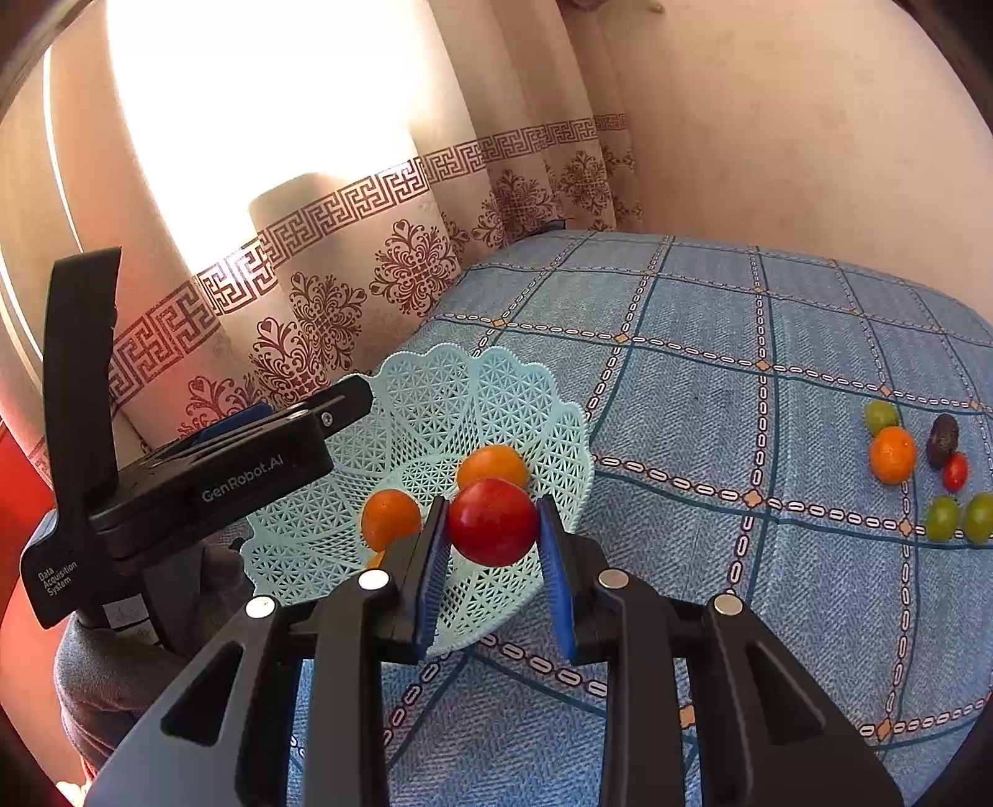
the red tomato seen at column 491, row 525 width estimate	1.1in
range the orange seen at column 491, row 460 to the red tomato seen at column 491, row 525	4.3in
